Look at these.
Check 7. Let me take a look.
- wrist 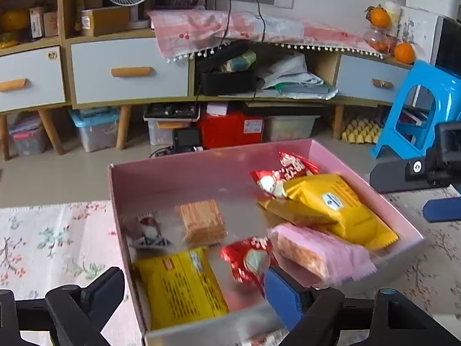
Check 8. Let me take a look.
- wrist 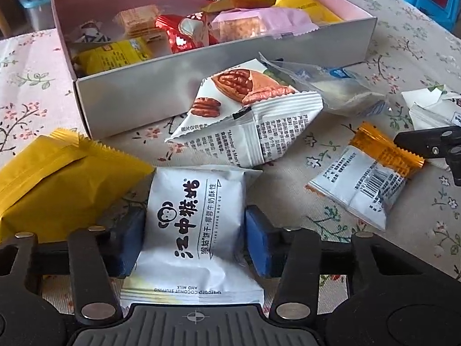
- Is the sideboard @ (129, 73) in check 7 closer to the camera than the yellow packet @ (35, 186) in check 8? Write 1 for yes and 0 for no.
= 0
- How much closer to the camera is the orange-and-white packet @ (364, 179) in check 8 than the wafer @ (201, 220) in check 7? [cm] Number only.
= 11
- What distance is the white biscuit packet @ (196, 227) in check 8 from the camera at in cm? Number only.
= 14
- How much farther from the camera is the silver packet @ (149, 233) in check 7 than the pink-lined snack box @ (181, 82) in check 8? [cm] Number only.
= 6
